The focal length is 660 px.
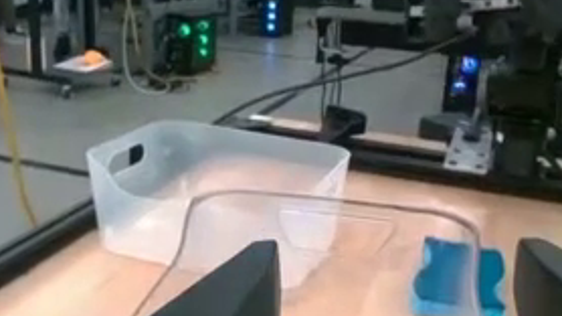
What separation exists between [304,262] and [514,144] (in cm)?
33.2

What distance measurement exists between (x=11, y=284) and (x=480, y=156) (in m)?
0.521

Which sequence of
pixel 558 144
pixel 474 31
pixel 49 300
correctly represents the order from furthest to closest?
pixel 558 144 > pixel 474 31 > pixel 49 300

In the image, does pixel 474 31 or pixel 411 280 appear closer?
pixel 411 280

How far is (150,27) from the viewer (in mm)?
4802

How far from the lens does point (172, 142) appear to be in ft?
2.126

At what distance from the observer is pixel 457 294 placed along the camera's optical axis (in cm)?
49.6

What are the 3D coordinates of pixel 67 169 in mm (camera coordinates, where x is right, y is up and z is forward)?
(-968, -50, 3087)

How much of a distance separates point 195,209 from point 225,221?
0.084ft

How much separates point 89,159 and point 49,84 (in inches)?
168.36

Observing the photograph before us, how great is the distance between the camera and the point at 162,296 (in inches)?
19.25

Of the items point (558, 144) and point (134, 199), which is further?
point (558, 144)

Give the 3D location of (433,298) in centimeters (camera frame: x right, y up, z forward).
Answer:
(11.7, -10.7, 49.4)

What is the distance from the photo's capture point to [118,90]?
14.692ft

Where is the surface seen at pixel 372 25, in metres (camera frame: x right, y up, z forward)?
(0.170, 0.242, 1.183)

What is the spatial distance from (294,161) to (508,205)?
242mm

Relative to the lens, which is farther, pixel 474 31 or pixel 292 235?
pixel 474 31

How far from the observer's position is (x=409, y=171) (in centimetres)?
76.0

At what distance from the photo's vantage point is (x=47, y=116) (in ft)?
12.667

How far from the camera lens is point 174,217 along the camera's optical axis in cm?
52.0

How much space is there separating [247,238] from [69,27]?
181.74 inches

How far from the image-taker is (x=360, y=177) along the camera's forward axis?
0.752m

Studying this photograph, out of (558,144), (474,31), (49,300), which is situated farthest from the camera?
(558,144)
